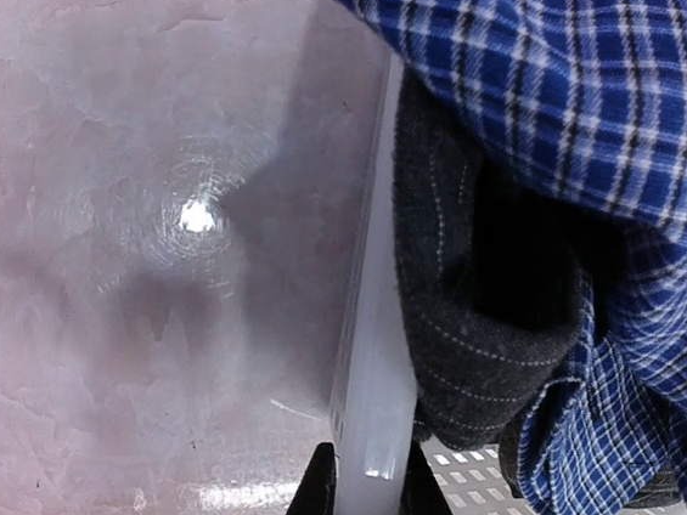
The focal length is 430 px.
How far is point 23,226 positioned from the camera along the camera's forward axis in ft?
0.45

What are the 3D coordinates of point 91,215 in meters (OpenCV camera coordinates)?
(-0.098, -0.016, 0.147)

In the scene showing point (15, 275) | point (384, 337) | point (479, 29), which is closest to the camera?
point (479, 29)

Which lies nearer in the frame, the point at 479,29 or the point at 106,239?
the point at 479,29

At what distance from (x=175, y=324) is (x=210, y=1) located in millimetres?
141

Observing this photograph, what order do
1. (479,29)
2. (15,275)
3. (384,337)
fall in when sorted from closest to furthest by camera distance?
1. (479,29)
2. (384,337)
3. (15,275)

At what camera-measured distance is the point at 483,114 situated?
0.05 meters

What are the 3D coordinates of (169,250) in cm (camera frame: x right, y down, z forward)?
(-6.8, -0.2, 15.9)

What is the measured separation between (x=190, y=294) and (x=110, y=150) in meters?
0.07

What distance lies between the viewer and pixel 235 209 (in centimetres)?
16.8

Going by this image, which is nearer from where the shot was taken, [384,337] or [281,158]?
[384,337]

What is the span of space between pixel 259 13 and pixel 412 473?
0.617 ft

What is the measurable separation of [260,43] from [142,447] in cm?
18.0

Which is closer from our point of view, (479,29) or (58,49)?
(479,29)

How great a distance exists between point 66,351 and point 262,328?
82 millimetres

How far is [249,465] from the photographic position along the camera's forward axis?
167mm

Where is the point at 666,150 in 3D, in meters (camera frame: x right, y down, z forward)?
(0.039, -0.013, 0.041)

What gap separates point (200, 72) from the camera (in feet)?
0.53

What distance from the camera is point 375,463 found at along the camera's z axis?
0.07 metres

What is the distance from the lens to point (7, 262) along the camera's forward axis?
134mm

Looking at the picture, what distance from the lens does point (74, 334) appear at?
0.471 feet

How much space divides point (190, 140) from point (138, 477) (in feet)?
0.47

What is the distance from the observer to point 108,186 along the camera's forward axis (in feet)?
0.49
